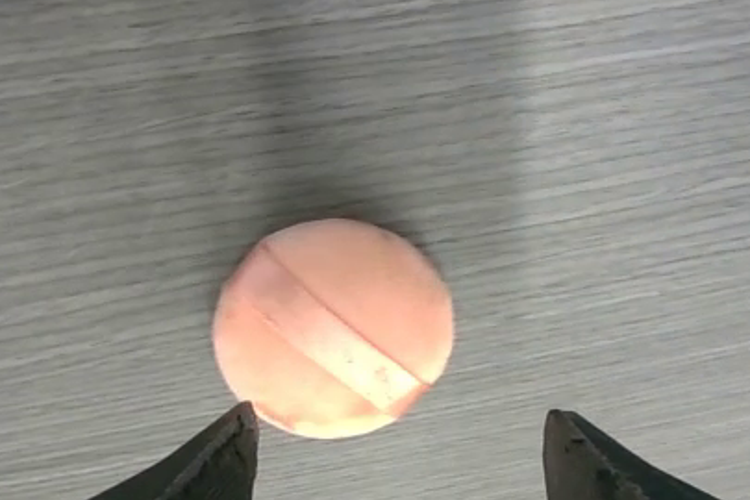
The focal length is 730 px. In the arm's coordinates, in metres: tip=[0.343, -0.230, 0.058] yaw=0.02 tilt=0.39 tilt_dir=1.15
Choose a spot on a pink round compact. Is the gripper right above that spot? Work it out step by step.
Pink round compact: at (334, 328)
Where the gripper would land: (387, 346)
Error right in the image ≈ -0.012 m
Error up in the image ≈ 0.005 m
Image right, in the arm's axes = (cos(yaw), sin(yaw)) = (cos(0.02), sin(0.02)) = (1.000, 0.020)
Image up, in the arm's axes = (-sin(yaw), cos(yaw)) = (-0.020, 1.000)
Move = error right * image right + error up * image up = -0.012 * (1.000, 0.020) + 0.005 * (-0.020, 1.000) = (-0.012, 0.005) m
New position = tip + move = (0.343, -0.230) + (-0.012, 0.005) = (0.331, -0.225) m
Length of the move = sqrt((-0.012)^2 + 0.005^2) = 0.013 m
Lined up (within 0.02 m)? 0.013 < 0.02, so yes
